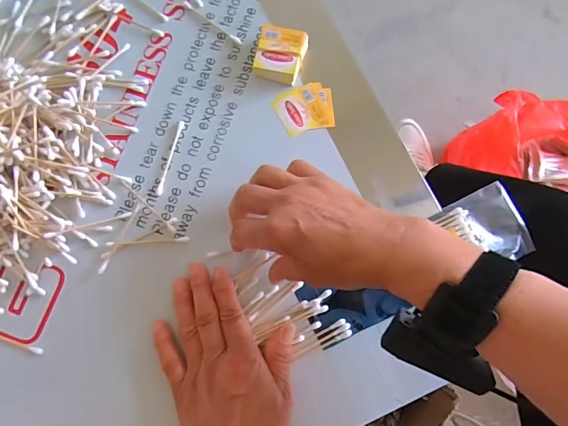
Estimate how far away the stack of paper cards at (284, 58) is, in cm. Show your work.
Opposite edges: (286, 28), (274, 80)
Actual span ~ 5.1 cm
Span in pixels = sqrt((286 - 274)**2 + (80 - 28)**2) = 53 px
Focal length ~ 400 px
Depth = focal length * actual span / span in pixels = 400 * 5.1 / 53 = 38.5 cm
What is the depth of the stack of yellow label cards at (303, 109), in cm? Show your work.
Opposite edges: (273, 109), (332, 96)
Actual span ~ 5.6 cm
Span in pixels = sqrt((332 - 273)**2 + (109 - 96)**2) = 60 px
Depth = focal length * actual span / span in pixels = 400 * 5.6 / 60 = 37.3 cm
